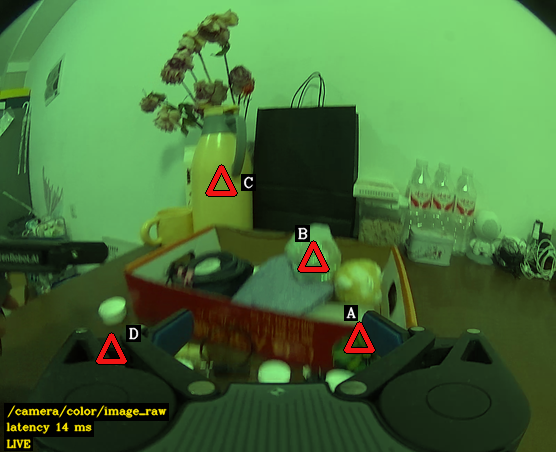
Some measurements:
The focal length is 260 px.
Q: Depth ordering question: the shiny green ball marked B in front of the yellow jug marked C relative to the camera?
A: Yes.
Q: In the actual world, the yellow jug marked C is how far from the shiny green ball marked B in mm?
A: About 307mm.
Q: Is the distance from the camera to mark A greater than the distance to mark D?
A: Yes.
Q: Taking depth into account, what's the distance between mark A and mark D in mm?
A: About 186mm.
